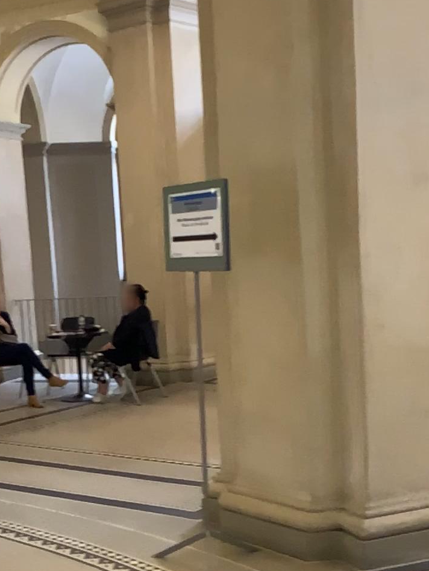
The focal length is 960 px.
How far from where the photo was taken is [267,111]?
4.58m

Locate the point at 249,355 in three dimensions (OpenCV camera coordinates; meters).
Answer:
(0.17, 0.34, 4.62)

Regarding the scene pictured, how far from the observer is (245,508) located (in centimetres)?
474

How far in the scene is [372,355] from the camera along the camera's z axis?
445 cm

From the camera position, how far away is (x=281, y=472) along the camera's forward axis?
4.66 m

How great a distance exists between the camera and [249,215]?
4579mm

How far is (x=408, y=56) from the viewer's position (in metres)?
4.49

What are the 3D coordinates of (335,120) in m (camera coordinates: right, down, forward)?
(0.54, -0.74, 4.47)

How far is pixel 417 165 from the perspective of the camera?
14.9 ft

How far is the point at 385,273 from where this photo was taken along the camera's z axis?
176 inches

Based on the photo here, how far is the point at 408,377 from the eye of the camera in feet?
15.0
